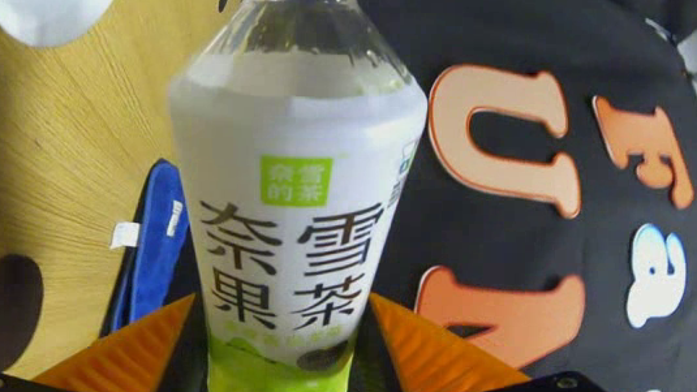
Query: Distance between pixel 443,85 and pixel 520,323 please
Give it in meters. A rough figure will do. Tell me briefly.
Result: About 0.43 metres.
Query: Report the depth value at pixel 443,85. Give it in meters. A rough figure will do. Tell me briefly.
Result: 0.64 metres from the camera.
Query: How far off is pixel 520,323 from whoever took this picture, in meters? A rough figure will do. Tell me briefly.
Result: About 0.53 metres.
Query: What's the camera's distance to pixel 571,97, in meters? A rough figure will do. Tell me briefly.
Result: About 0.72 metres from the camera.
Query: How far are pixel 347,242 and pixel 349,68 from each other, in meters? A rough figure will do. Tell me briefly.
Result: Roughly 0.04 metres.
Query: For my depth test, please say which of pixel 318,379 and pixel 495,257 is the farther object. Answer in a sentence.
Result: Pixel 495,257 lies farther out.
Query: Compute the depth of pixel 349,68 in camera coordinates. Give it in meters. A rough figure will do. Answer in a sentence.
Result: It's 0.07 metres away.
